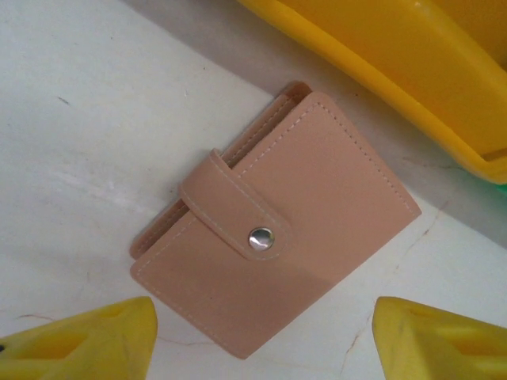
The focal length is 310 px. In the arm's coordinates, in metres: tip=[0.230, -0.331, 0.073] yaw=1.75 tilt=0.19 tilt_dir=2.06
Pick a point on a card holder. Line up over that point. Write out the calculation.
Card holder: pixel (277, 237)
Going straight down, the gripper lands at: (243, 247)
Offset right in the picture ≈ 0.014 m
Offset up in the picture ≈ 0.003 m
Picture right, in the arm's axes = (cos(yaw), sin(yaw)) = (cos(1.75), sin(1.75)) = (-0.178, 0.984)
Picture up, in the arm's axes = (-sin(yaw), cos(yaw)) = (-0.984, -0.178)
Move = offset right × picture right + offset up × picture up = 0.014 × (-0.178, 0.984) + 0.003 × (-0.984, -0.178) = (-0.005, 0.013) m
Goal = tip + move = (0.230, -0.331) + (-0.005, 0.013) = (0.225, -0.318) m
Distance to move = √((-0.005)² + 0.013²) = 0.014 m
Lined up to begin with (within 0.02 m)? 0.014 < 0.02, so yes
